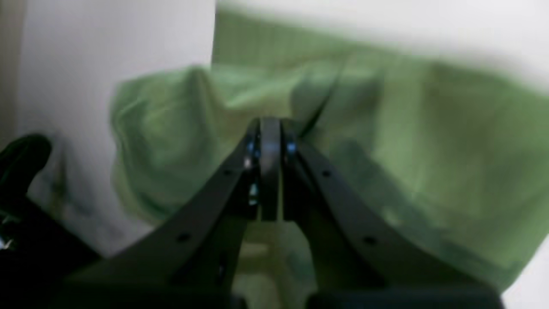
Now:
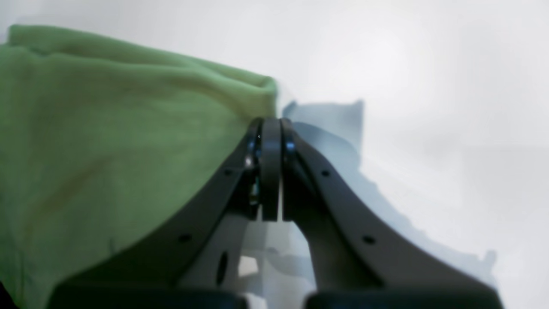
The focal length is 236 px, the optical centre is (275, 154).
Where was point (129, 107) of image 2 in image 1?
[384, 116]
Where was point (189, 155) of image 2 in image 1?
[448, 174]
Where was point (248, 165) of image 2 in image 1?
on the gripper
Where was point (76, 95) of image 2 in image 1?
[323, 98]
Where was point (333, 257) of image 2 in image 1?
on the gripper
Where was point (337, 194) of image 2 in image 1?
on the gripper
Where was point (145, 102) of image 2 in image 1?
[405, 113]
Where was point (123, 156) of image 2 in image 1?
[366, 166]
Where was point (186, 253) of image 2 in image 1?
on the gripper
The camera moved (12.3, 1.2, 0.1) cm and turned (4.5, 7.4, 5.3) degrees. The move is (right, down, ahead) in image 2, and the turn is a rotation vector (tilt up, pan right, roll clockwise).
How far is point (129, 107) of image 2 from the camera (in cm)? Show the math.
In image 1: (384, 116)
Lens distortion: small
Corrected for the turn = (384, 116) rotated by (-4.5, -7.4, -5.3) degrees = (345, 128)
Disparity in x = 345 − 129 = 216 px
Pixels from centre = 345 − 275 = 70 px
Depth = (focal length × move right − pixels from centre × move ahead) ÷ disparity = (236 × 12.3 − 70 × 0.1) ÷ 216 = (2902.8 − 7) ÷ 216 = 2895.8 ÷ 216 = 13.4 cm
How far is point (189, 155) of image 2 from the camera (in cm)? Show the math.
In image 1: (448, 174)
Lens distortion: small
Corrected for the turn = (448, 174) rotated by (-4.5, -7.4, -5.3) degrees = (408, 177)
Disparity in x = 408 − 189 = 219 px
Pixels from centre = 408 − 275 = 133 px
Depth = (focal length × move right − pixels from centre × move ahead) ÷ disparity = (236 × 12.3 − 133 × 0.1) ÷ 219 = (2902.8 − 13.3) ÷ 219 = 2889.5 ÷ 219 = 13.2 cm
